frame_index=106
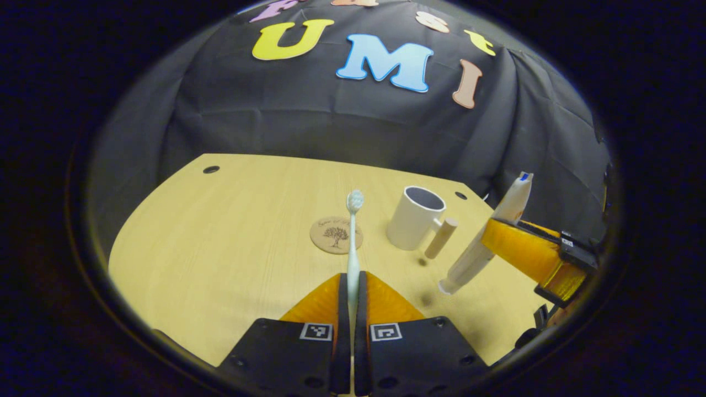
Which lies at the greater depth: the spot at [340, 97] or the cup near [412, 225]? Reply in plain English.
Seen from the camera, of the spot at [340, 97] and the cup near [412, 225] the further one is the spot at [340, 97].
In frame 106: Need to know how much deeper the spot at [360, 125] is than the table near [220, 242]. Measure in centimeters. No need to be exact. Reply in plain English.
Relative to the table near [220, 242], the spot at [360, 125] is further back by 46 cm.
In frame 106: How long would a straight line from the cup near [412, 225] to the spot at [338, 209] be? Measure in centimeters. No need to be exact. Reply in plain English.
The distance separating the cup near [412, 225] and the spot at [338, 209] is roughly 17 cm.
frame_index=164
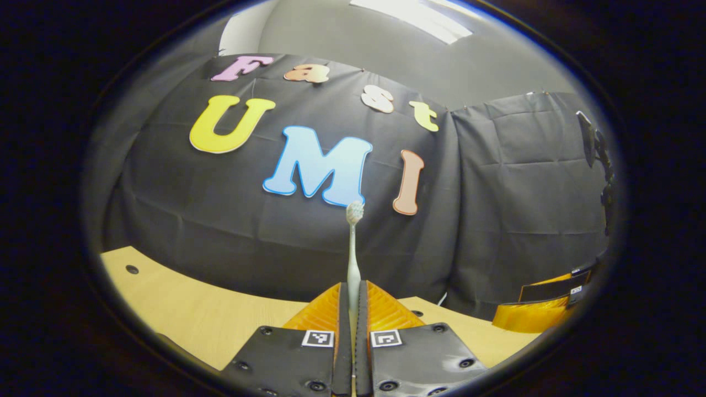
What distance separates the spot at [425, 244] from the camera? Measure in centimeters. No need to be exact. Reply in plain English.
The estimated depth of the spot at [425, 244] from the camera is 87 cm.
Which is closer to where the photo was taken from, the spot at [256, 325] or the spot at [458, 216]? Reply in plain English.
Comparing how far the spot at [256, 325] and the spot at [458, 216] are from the camera, the nearer is the spot at [256, 325].
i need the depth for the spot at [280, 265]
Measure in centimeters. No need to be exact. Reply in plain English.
The distance from the camera to the spot at [280, 265] is 61 cm.
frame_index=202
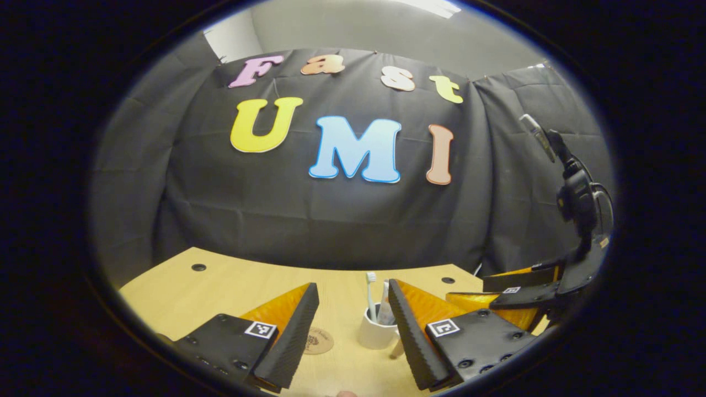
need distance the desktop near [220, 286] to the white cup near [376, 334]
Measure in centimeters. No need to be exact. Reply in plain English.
The distance from the desktop near [220, 286] to the white cup near [376, 334] is 46 cm.
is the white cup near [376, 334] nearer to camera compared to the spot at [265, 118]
yes
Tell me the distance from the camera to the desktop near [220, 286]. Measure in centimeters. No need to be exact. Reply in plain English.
Along the camera's viewing axis, the desktop near [220, 286] is 37 cm out.
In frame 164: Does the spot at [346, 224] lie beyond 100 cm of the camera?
no
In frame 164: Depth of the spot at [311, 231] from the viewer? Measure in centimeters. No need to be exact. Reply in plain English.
The distance from the camera to the spot at [311, 231] is 67 cm.
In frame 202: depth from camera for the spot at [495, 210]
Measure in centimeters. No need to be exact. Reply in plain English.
The depth of the spot at [495, 210] is 82 cm.
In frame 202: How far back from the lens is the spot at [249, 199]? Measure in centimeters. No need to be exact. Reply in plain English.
The spot at [249, 199] appears at a camera distance of 73 cm.
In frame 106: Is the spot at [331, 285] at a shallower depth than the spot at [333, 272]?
yes
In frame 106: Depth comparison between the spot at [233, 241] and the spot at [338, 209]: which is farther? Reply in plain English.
Of the spot at [233, 241] and the spot at [338, 209], the more distant from the viewpoint is the spot at [338, 209].
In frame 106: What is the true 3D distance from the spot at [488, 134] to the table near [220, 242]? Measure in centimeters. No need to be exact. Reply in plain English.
The segment joining the spot at [488, 134] and the table near [220, 242] has a length of 116 cm.
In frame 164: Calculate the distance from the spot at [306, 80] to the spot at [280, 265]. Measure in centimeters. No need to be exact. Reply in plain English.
The distance from the spot at [306, 80] to the spot at [280, 265] is 108 cm.
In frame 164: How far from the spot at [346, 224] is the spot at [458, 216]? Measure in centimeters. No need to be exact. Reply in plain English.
Taking depth into account, the spot at [458, 216] and the spot at [346, 224] are 76 cm apart.
